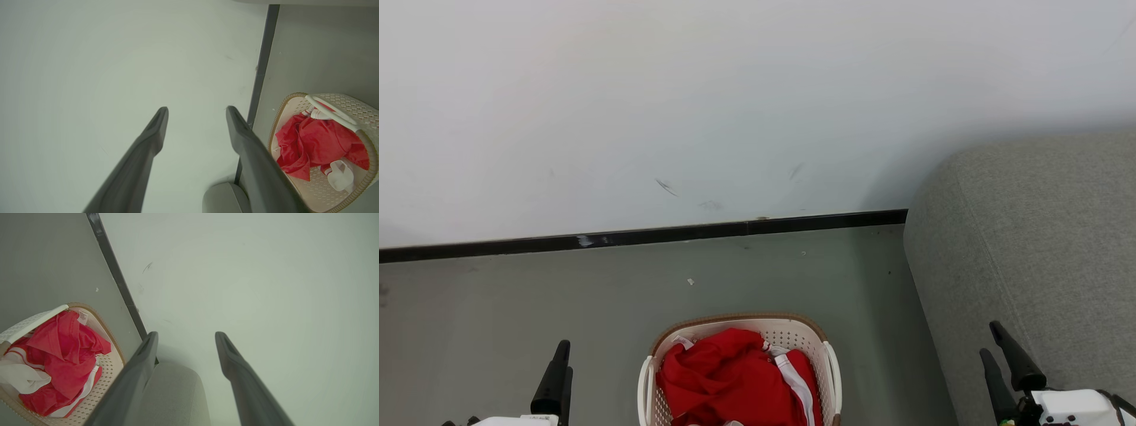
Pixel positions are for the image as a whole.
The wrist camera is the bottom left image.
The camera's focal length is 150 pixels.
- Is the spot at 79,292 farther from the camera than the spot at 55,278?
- yes
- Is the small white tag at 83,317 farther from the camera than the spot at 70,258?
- no
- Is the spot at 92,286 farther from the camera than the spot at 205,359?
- no
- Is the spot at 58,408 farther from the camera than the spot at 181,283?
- no
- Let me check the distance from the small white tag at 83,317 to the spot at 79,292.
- 17 cm
